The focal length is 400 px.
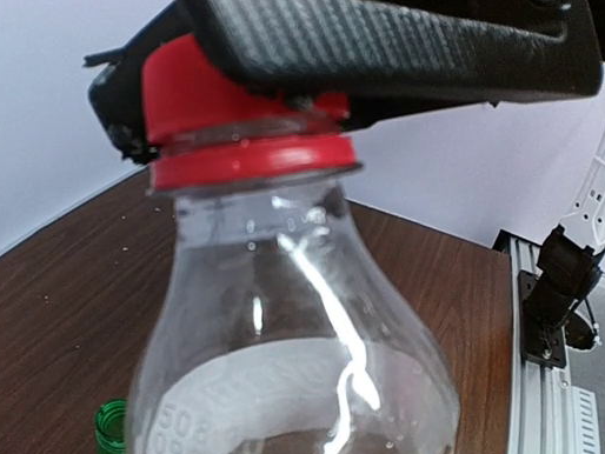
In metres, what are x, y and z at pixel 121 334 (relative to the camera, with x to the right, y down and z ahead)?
(-0.202, 0.119, 0.399)

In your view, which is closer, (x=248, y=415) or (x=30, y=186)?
(x=248, y=415)

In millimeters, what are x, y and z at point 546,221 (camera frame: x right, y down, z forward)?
(448, -14, 633)

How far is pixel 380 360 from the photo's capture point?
0.06 meters

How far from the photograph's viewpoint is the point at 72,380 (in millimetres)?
337

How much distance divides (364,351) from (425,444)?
1.9 centimetres

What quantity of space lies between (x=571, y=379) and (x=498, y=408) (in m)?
0.14

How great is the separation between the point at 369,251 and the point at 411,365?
1.792ft

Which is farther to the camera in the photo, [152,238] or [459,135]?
[459,135]

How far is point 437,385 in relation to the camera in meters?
0.06

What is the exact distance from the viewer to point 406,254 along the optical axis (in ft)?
1.98

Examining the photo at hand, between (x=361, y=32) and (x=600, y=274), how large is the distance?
51.7 centimetres

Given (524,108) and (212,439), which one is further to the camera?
(524,108)

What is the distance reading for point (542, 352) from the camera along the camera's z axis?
43.4 cm

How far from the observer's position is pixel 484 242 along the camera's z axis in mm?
703

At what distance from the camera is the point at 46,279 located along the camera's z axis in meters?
0.45

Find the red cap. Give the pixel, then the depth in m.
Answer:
(212, 98), 0.051 m

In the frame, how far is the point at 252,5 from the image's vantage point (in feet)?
0.10
